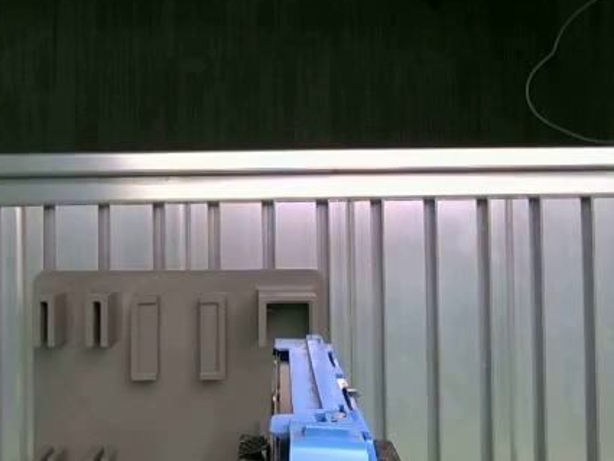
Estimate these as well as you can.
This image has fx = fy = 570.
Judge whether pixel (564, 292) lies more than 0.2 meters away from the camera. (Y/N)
Y

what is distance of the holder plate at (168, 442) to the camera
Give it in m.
around 0.402 meters

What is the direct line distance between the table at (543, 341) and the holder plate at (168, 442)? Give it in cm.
around 28.5 centimeters

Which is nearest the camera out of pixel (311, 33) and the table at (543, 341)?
the table at (543, 341)

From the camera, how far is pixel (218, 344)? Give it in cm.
around 40.0 centimeters

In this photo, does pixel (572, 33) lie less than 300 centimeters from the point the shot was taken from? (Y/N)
Y

